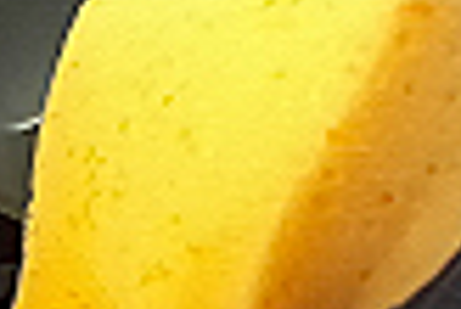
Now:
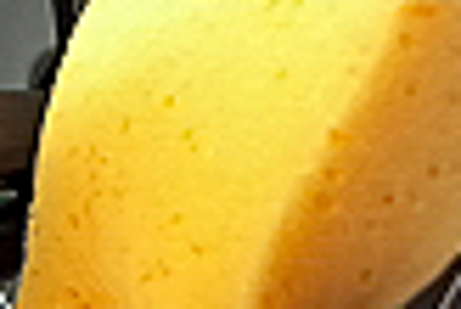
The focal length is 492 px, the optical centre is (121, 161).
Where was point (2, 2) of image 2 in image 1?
out of view
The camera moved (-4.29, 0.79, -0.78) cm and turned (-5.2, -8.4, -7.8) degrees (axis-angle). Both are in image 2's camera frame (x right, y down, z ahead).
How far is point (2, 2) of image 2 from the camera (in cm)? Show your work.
Match in image 1: out of view, so can't triangulate
Depth by eye ~ 53.3 cm
